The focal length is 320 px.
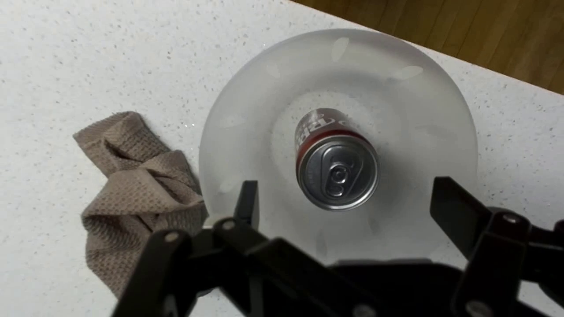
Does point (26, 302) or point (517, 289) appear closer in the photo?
point (517, 289)

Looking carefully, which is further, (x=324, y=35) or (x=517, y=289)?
(x=324, y=35)

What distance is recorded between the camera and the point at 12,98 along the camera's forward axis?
1.037 feet

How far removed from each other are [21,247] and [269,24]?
1.203 ft

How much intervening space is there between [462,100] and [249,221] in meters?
0.18

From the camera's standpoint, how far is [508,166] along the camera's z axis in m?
0.33

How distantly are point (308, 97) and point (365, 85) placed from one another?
0.05 metres

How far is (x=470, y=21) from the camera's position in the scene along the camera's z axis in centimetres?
102.8

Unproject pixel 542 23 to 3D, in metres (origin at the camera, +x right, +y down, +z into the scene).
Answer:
(0.821, -0.430, 1.027)

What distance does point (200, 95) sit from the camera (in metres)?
0.31

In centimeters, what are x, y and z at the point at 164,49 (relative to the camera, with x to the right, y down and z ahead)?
(-11.1, -10.1, 30.0)

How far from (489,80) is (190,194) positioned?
0.981ft

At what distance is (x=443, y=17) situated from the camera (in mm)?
1027

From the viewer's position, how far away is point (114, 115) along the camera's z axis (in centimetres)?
31.2

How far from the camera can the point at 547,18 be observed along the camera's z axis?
3.352 ft

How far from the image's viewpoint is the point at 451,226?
14.3 cm

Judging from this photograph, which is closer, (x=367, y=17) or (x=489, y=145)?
(x=489, y=145)
